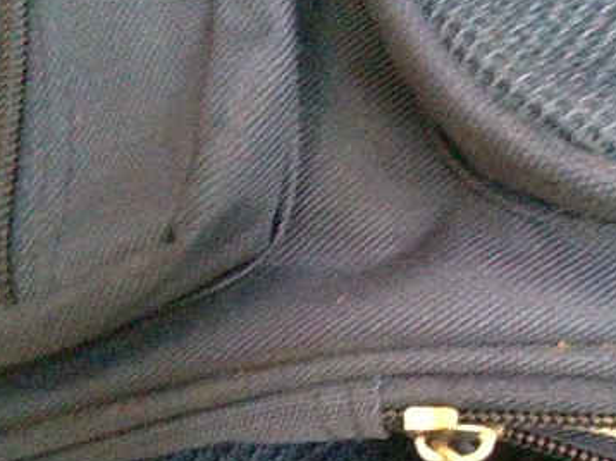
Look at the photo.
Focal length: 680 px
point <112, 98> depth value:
11.0 cm
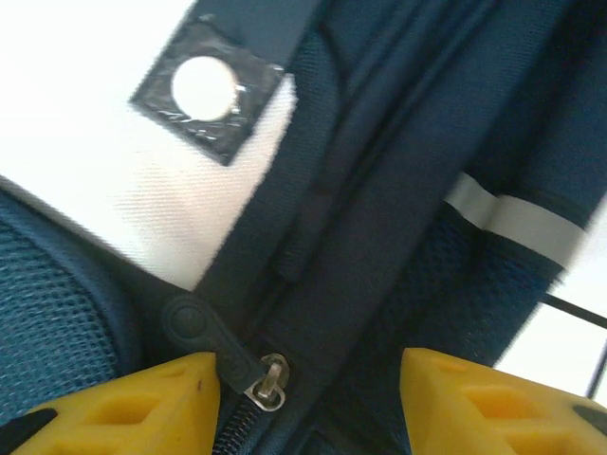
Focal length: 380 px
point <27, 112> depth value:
8.3 cm
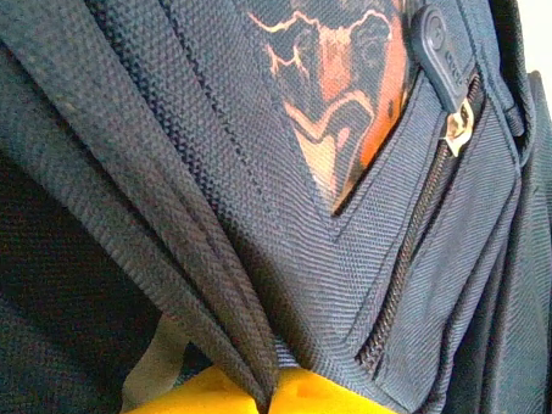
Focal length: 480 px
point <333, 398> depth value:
7.6 cm
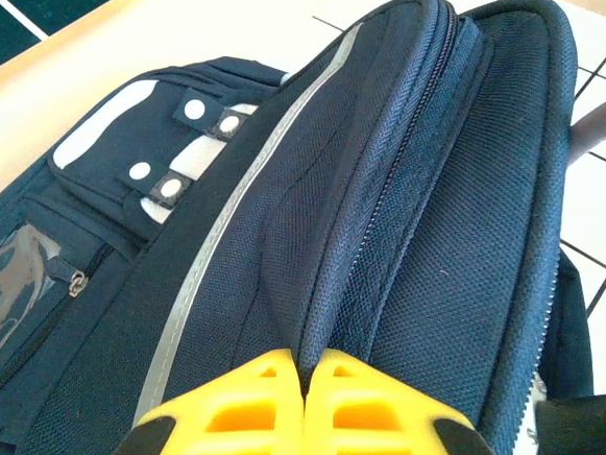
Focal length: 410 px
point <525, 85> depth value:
10.6 cm
